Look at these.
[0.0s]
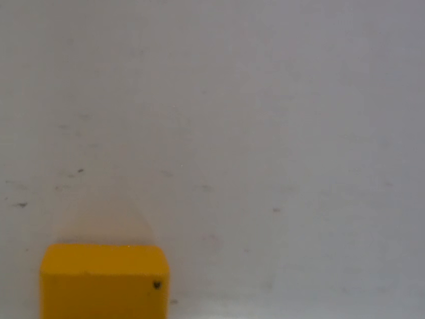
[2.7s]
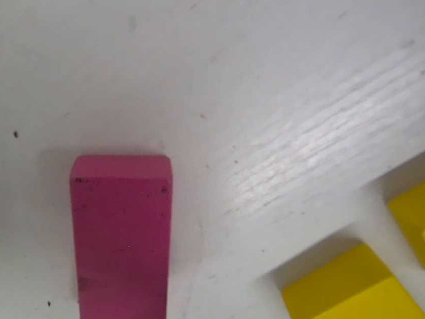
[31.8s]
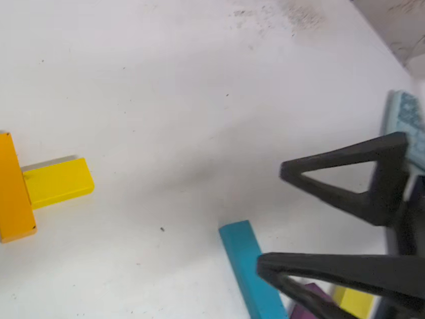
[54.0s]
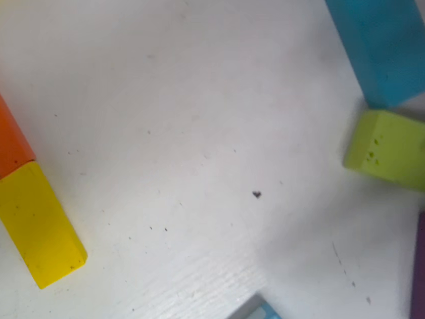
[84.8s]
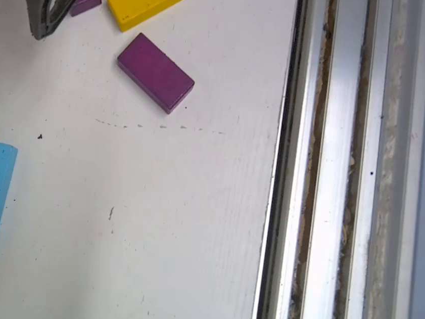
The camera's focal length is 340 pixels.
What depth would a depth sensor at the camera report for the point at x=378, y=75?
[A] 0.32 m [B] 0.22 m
[A]
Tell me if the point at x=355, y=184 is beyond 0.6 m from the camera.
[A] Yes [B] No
[B]
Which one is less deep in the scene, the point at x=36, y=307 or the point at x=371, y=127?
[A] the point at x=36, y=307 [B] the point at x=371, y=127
[A]
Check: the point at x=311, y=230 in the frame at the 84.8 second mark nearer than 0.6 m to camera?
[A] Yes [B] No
[A]
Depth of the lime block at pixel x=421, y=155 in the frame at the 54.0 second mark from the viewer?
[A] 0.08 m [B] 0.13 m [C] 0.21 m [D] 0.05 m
[C]
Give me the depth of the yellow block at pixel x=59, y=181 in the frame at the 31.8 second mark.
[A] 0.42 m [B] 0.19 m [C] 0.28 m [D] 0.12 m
[C]
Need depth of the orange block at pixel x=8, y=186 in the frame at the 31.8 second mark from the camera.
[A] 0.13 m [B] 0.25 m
[B]
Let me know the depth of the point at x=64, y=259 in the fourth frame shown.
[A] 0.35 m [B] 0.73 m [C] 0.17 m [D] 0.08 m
[C]
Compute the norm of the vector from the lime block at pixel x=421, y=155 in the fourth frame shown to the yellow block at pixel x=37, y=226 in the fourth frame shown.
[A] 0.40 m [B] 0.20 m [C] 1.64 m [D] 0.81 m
[B]
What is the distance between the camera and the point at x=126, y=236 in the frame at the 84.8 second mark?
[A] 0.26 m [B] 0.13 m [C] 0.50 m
[A]
